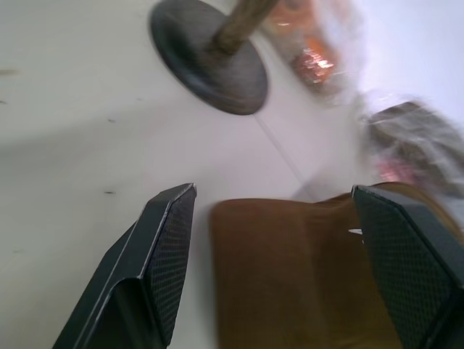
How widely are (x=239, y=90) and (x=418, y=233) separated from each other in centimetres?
22.6

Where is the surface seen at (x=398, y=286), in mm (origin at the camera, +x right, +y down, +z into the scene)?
(43, 28, 71)

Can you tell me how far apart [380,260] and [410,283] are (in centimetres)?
1.5

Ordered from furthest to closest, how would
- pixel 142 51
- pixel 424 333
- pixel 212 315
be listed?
pixel 142 51 → pixel 212 315 → pixel 424 333

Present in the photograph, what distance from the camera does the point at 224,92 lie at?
0.831 ft

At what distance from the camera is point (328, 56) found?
0.384 metres

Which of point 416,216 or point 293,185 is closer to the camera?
point 416,216

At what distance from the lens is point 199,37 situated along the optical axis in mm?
261

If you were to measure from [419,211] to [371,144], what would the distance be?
1.241ft

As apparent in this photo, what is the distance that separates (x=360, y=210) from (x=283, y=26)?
0.328 m

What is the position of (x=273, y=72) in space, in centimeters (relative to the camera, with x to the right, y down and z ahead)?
(5.6, -12.4, 34.8)

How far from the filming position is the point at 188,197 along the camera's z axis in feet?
0.291

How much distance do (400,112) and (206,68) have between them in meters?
0.346

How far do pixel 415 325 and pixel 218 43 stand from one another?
0.265 m

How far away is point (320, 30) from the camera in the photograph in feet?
1.222

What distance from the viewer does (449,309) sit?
57mm

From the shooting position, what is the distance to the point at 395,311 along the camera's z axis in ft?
0.239

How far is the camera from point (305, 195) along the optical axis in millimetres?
278

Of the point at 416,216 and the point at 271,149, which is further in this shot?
the point at 271,149

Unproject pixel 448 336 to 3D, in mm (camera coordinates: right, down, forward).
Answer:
(48, 36, 62)

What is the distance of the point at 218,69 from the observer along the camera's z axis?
0.858ft

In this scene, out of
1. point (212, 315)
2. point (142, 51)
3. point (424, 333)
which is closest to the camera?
point (424, 333)

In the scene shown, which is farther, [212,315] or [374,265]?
[212,315]
